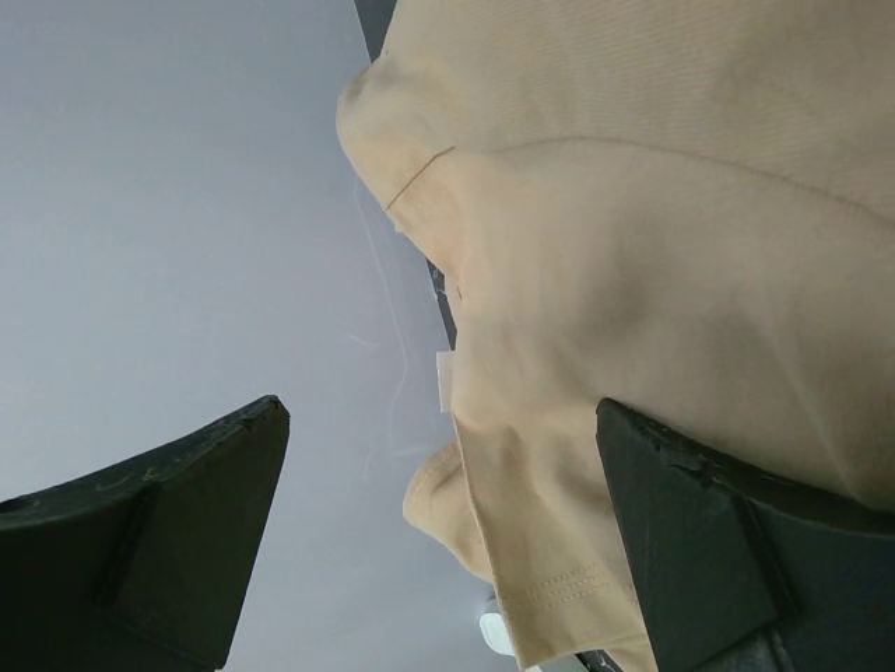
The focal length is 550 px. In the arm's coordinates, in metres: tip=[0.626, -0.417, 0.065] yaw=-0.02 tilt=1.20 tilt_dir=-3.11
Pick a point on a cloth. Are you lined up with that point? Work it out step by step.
Cloth: pixel (645, 188)
Where the gripper would land, going straight down: (526, 384)
Offset right in the image ≈ 0.002 m
Offset up in the image ≈ 0.063 m
Image right, in the arm's axes = (cos(yaw), sin(yaw)) = (cos(-0.02), sin(-0.02)) = (1.000, -0.020)
Image up, in the arm's axes = (-sin(yaw), cos(yaw)) = (0.020, 1.000)
Move = offset right · image right + offset up · image up = 0.002 · (1.000, -0.020) + 0.063 · (0.020, 1.000) = (0.003, 0.063) m
Goal = tip + move = (0.626, -0.417) + (0.003, 0.063) = (0.629, -0.354) m
Length of the move = √(0.003² + 0.063²) = 0.063 m
Lined up (within 0.02 m)? 0.063 ≥ 0.02, so no
